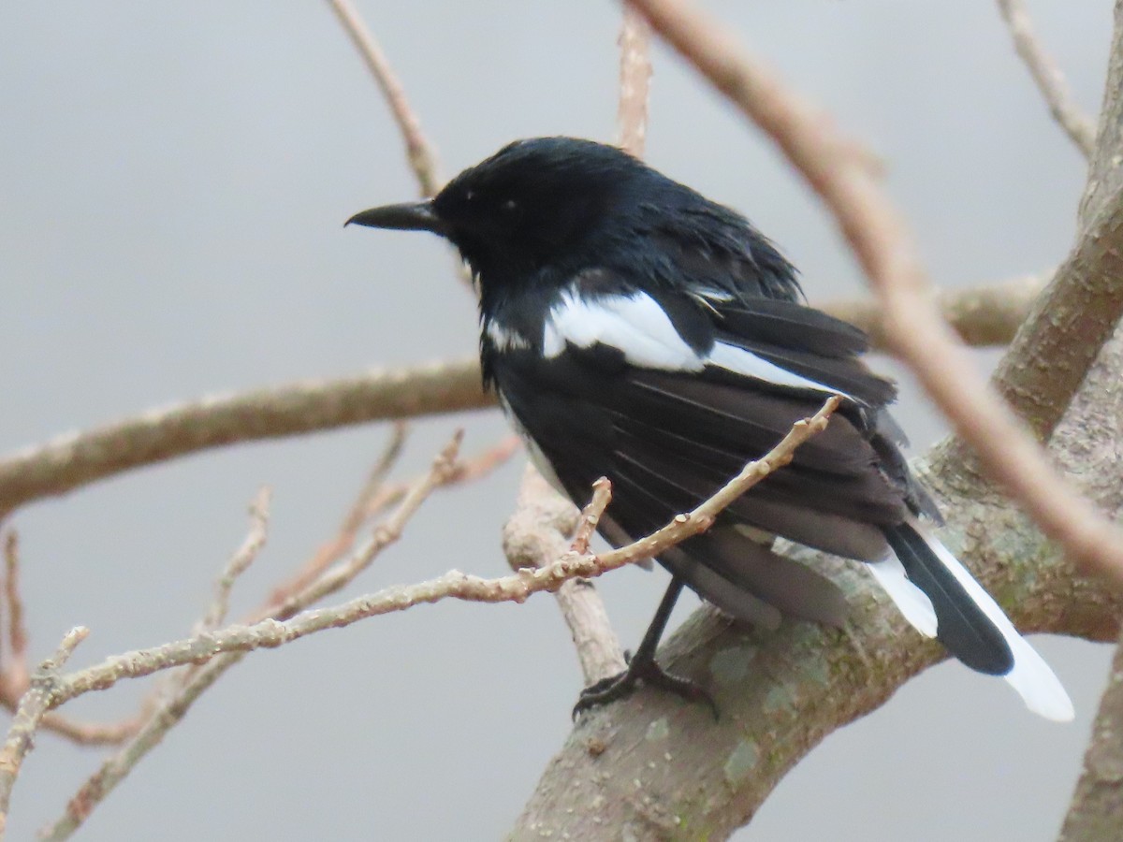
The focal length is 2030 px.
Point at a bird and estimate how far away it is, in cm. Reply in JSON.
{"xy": [701, 400], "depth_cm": 45.6}
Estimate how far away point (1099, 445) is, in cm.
48.7
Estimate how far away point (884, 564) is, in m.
0.439
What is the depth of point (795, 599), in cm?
43.7
